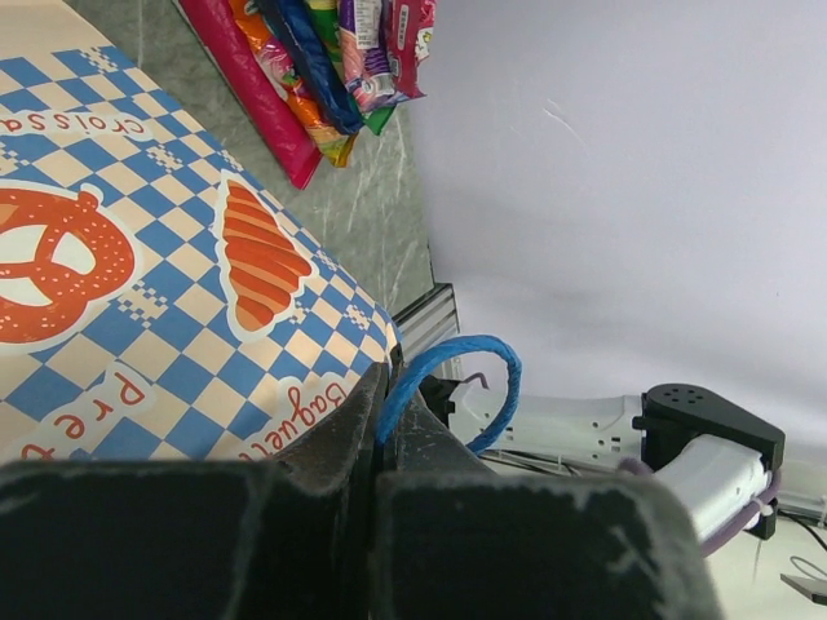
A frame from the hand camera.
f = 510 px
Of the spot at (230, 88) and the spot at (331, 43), the spot at (331, 43) is higher.
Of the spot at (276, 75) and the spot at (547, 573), the spot at (276, 75) is lower.
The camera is 39cm above the work surface.
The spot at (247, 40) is 4cm above the work surface.
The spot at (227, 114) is 0cm above the work surface.
